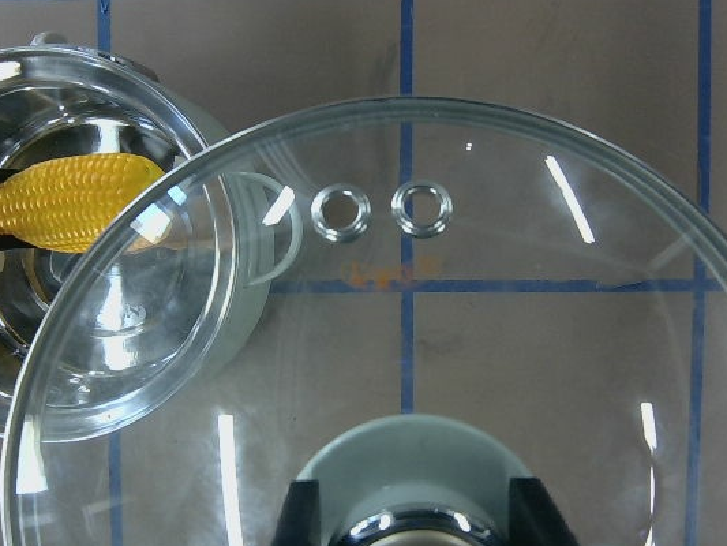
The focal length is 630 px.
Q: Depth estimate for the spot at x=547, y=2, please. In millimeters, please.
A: about 495 mm
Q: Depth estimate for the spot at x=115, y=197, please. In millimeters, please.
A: about 337 mm
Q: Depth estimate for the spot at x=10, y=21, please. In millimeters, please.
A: about 508 mm
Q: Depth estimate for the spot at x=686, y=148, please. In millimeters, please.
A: about 498 mm
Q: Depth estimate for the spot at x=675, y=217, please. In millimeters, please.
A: about 183 mm
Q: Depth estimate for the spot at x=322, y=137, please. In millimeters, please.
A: about 193 mm
